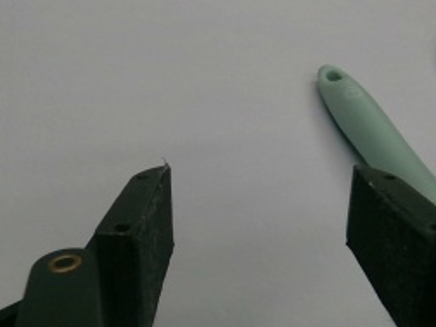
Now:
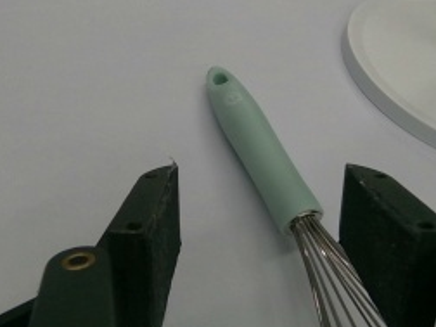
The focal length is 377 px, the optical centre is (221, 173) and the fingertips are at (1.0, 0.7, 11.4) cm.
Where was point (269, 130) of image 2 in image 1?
[390, 125]
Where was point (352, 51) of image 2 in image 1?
out of view
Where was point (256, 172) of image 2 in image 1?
[379, 162]
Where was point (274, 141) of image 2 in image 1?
[397, 135]
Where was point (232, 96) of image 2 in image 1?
[352, 90]
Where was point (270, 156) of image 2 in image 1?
[396, 148]
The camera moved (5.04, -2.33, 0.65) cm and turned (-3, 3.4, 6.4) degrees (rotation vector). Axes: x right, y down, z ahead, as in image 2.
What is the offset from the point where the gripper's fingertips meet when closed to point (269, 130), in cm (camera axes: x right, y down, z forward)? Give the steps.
Same point in image 1: (390, 125)
Lens distortion: small
Without the rotation = (390, 125) rotated by (3, -3.4, -6.4) degrees = (358, 89)
Disparity in x = 358 - 269 = 89 px
Pixels from centre = 358 - 221 = 137 px
Depth = (focal length · move right - pixels from centre · move ahead) / disparity = (377 · 5.04 - 137 · 0.65) / 89 = (1900.08 - 89.05) / 89 = 1811.03 / 89 = 20.3 cm
Right of the camera = (x - centre x) · depth / focal length = (269 - 221) · 20.3 / 377 = 2.6 cm
Down from the camera = (y - centre y) · depth / focal length = (130 - 173) · 20.3 / 377 = -2.3 cm
Offset = (right, down, depth) - fingertips = (2.6, -2.3, 20.3) - (1.0, 0.7, 11.4) = (1.6, -3.0, 8.9) cm
Between the fingers? no
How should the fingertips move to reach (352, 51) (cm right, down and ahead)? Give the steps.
Same point in image 1: out of view, so can't triangulate
Depth ≈ 28.0 cm
Right of the camera = (x - centre x) · depth / focal length = (352 - 221) · 28.0 / 377 = 9.7 cm
Down from the camera = (y - centre y) · depth / focal length = (51 - 173) · 28.0 / 377 = -9.1 cm
Offset = (right, down, depth) - fingertips = (9.7, -9.1, 28.0) - (1.0, 0.7, 11.4) = (8.7, -9.8, 16.6) cm
Between the fingers? no
